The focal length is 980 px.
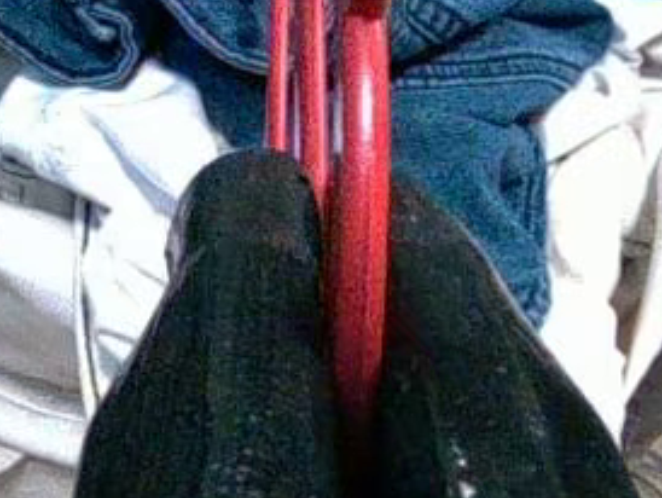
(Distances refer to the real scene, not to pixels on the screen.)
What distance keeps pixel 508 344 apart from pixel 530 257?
192 mm

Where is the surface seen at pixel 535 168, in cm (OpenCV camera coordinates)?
(5.8, -2.4, 28.9)

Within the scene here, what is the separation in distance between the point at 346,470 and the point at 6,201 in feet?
0.686

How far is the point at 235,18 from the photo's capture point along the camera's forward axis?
0.232 m

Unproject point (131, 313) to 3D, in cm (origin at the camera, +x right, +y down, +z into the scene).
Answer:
(-4.2, 1.3, 20.4)

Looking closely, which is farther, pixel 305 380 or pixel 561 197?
pixel 561 197

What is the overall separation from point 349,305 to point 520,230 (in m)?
0.193

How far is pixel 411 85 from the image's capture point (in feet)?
0.867

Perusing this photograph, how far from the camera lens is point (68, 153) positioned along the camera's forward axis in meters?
0.232

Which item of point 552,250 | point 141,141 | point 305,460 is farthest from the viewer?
point 552,250

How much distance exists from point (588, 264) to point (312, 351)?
24.4 cm

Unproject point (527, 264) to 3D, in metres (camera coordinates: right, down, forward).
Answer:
(0.049, 0.003, 0.254)

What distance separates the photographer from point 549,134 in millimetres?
309

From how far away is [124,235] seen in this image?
0.706ft

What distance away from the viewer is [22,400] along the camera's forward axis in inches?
12.59

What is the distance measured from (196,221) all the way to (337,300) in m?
0.015

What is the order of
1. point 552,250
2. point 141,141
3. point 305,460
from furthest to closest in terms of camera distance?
point 552,250, point 141,141, point 305,460

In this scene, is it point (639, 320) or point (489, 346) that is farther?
point (639, 320)

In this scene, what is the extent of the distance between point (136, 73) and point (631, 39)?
0.596 ft

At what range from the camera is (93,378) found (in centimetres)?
22.8

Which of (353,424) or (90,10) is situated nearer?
(353,424)

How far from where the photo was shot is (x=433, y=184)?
9.77 inches

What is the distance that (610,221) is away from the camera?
1.027ft
